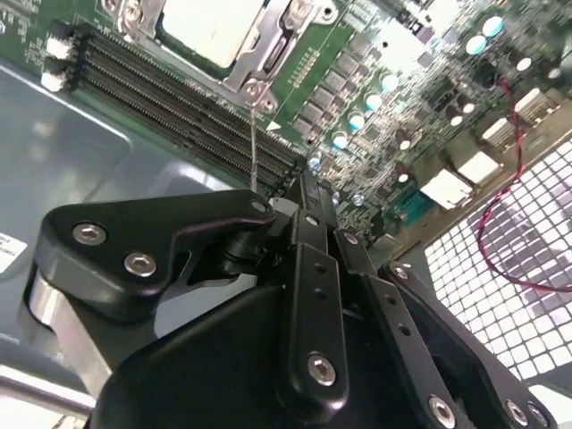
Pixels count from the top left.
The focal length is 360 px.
Input: Compare the depth of the spot at (16, 378) and the spot at (275, 107). Which is farther?
Output: the spot at (275, 107)
Input: Farther one, the spot at (506, 345) or the spot at (288, 46)?
Output: the spot at (288, 46)
Input: what is distance between the spot at (275, 107) and the spot at (506, 345)
I need it in inches. A rough figure will do. Write numbers in words.
Output: six inches
Input: Find the depth of the spot at (465, 121). I need it in inches. A rough figure will do. Write numbers in words.
Output: eight inches
Input: Compute the depth of the spot at (96, 73) in camera coordinates. I need it in inches. A rough figure will do. Write numbers in words.
Output: eight inches
Input: Estimate the camera's range to the spot at (41, 79). I need it in inches. A rough figure will do. Write numbers in words.
Output: eight inches
